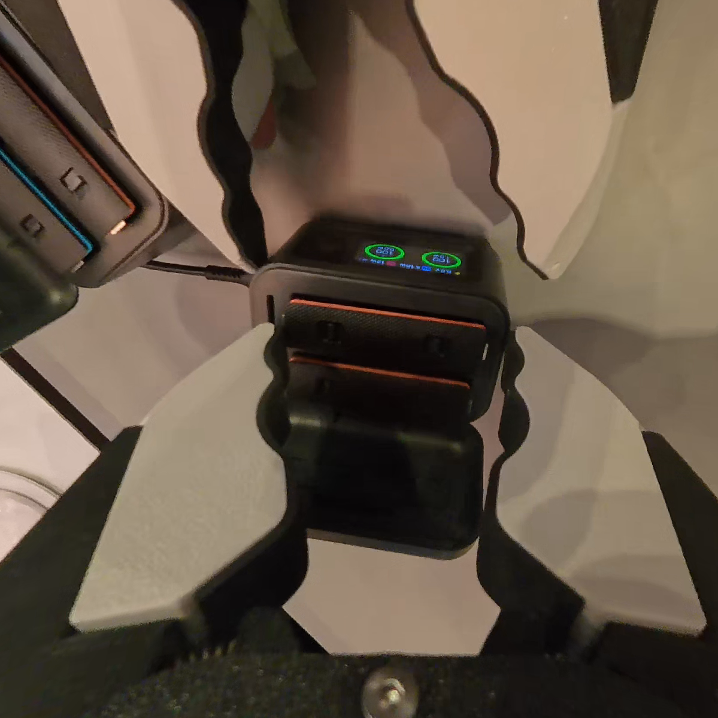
Input: Camera distance of the spot at pixel x=395, y=30? Answer in cm. No need to be exact. Answer in a sentence.
Output: It's 15 cm away.
Input: Camera distance of the spot at pixel x=315, y=337? Answer in cm. No need to be exact. Answer in a sentence.
Output: It's 14 cm away.
Input: Camera distance of the spot at pixel x=16, y=436? Answer in cm. No need to be exact. Answer in a sentence.
Output: It's 26 cm away.
Input: Camera distance of the spot at pixel x=209, y=278? Answer in cm. No need to be exact. Answer in a sentence.
Output: It's 20 cm away.
